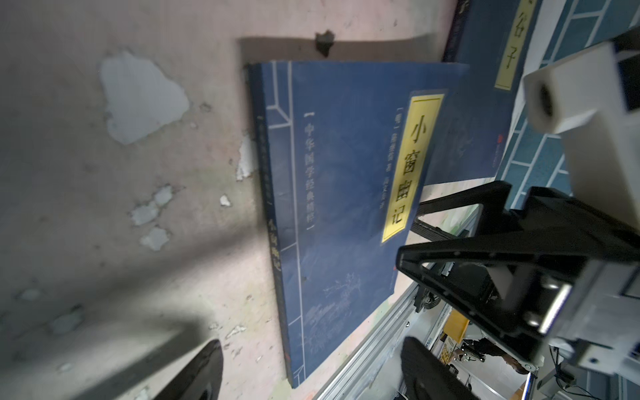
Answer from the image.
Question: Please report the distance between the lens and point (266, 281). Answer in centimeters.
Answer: 11.2 centimeters.

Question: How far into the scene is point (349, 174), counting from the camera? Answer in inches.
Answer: 4.3 inches.

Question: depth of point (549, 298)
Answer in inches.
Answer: 4.2 inches.

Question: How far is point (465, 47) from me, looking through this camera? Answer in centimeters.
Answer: 14.8 centimeters.

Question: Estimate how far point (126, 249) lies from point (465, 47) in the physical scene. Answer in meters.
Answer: 0.209 meters.

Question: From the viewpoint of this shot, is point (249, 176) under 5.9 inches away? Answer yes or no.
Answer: Yes.

